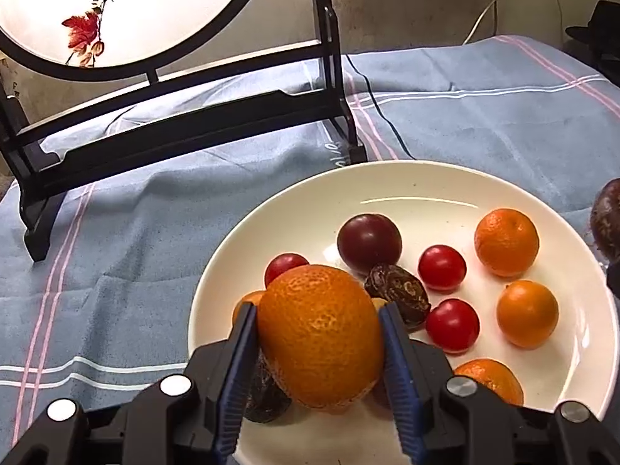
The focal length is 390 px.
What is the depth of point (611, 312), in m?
0.174
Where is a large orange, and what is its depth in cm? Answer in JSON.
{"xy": [320, 333], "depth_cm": 9.7}
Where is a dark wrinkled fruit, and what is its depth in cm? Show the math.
Position in the image: (390, 282)
Endpoints: (372, 267), (426, 316)
Size in pixels = sqrt((426 - 372)^2 + (316 - 267)^2) = 73 px
Actual size ≈ 4.2 cm
Depth = focal length * actual size / size in pixels = 390 * 4.2 / 73 = 22.4 cm
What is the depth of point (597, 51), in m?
0.909
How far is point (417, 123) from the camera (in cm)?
41.4
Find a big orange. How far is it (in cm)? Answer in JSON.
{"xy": [526, 305], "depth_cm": 18.4}
